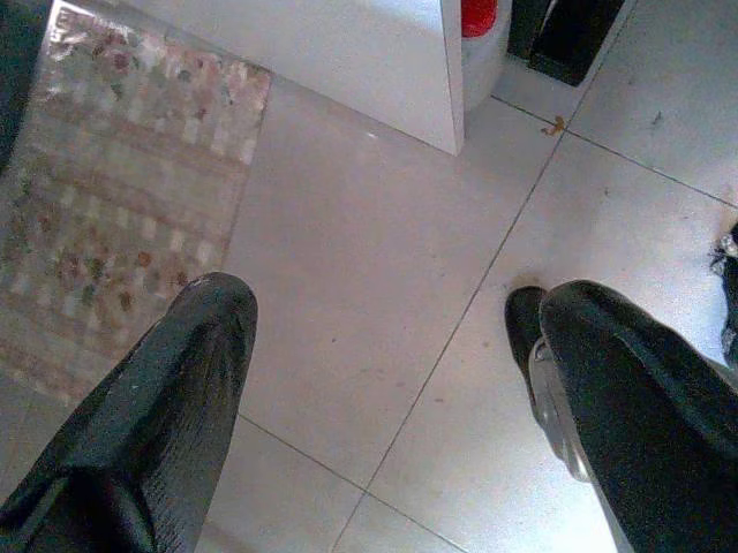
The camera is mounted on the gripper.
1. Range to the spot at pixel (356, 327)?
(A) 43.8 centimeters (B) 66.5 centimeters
B
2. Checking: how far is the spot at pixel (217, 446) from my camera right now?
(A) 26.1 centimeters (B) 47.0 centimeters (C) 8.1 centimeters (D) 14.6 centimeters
C
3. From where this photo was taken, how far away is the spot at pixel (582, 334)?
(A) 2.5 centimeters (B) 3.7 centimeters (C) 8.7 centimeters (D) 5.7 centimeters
C
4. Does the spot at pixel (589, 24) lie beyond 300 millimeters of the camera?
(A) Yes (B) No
A
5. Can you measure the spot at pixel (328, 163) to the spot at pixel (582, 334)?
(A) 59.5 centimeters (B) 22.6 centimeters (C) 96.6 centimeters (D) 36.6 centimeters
A
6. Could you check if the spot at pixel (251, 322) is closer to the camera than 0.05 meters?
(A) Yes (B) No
B
